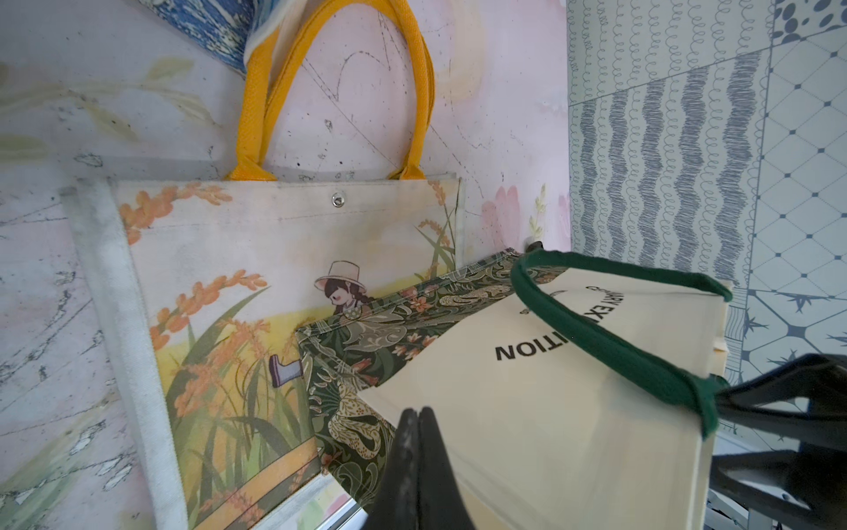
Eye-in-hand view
With respect to the fingertips, the yellow handle at (260, 116) shows up on the left side of the frame.
From the camera's view, the bag at (242, 260) is located, with respect to the hand, on the left.
Vertical direction in the photo, the yellow handle at (260, 116) to the bag at (242, 260): down.
